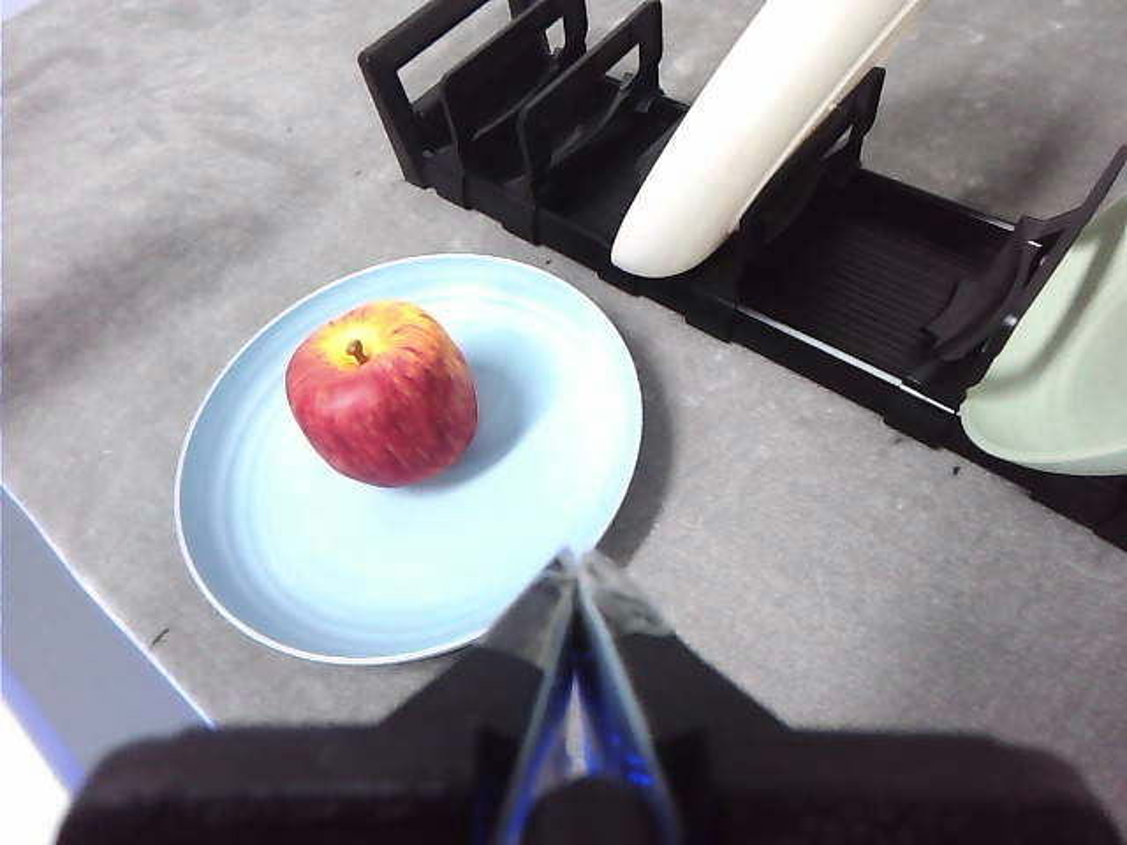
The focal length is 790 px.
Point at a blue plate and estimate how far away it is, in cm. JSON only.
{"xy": [330, 567], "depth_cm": 32.5}
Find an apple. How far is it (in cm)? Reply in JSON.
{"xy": [381, 395], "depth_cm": 28.9}
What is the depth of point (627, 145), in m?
0.441
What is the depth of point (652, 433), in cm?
34.6
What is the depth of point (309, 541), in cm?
33.3
